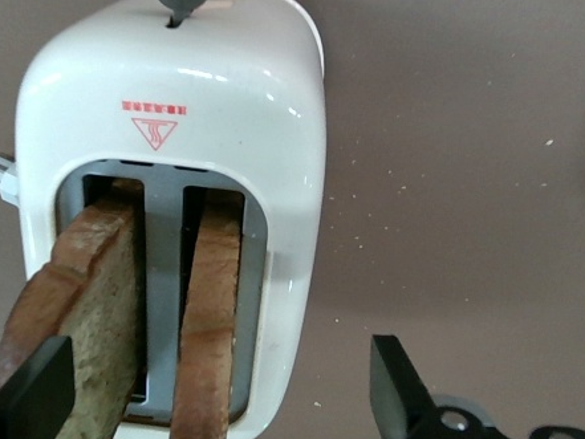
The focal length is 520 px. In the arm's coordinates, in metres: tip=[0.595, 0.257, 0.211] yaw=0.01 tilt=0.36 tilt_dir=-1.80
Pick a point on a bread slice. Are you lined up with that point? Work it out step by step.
Bread slice: at (203, 376)
Going straight down, the gripper lands at: (230, 312)
Gap right in the image ≈ -0.006 m
Gap up in the image ≈ -0.009 m
Image right, in the arm's axes = (cos(yaw), sin(yaw)) = (cos(0.01), sin(0.01)) = (1.000, 0.010)
Image up, in the arm's axes = (-sin(yaw), cos(yaw)) = (-0.010, 1.000)
Move = gap right · image right + gap up · image up = -0.006 · (1.000, 0.010) + (-0.009) · (-0.010, 1.000) = (-0.006, -0.009) m
Goal = tip + move = (0.595, 0.257) + (-0.006, -0.009) = (0.589, 0.248) m
Length of the move = √((-0.006)² + (-0.009)²) = 0.011 m
Lined up (within 0.02 m)? 0.011 < 0.02, so yes
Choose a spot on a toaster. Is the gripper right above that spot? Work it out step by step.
Toaster: at (203, 101)
Going straight down, the gripper lands at: (230, 312)
Gap right in the image ≈ -0.011 m
Gap up in the image ≈ 0.064 m
Image right, in the arm's axes = (cos(yaw), sin(yaw)) = (cos(0.01), sin(0.01)) = (1.000, 0.010)
Image up, in the arm's axes = (-sin(yaw), cos(yaw)) = (-0.010, 1.000)
Move = gap right · image right + gap up · image up = -0.011 · (1.000, 0.010) + 0.064 · (-0.010, 1.000) = (-0.012, 0.064) m
Goal = tip + move = (0.595, 0.257) + (-0.012, 0.064) = (0.583, 0.321) m
Length of the move = √((-0.012)² + 0.064²) = 0.065 m
Lined up (within 0.02 m)? 0.065 ≥ 0.02, so no
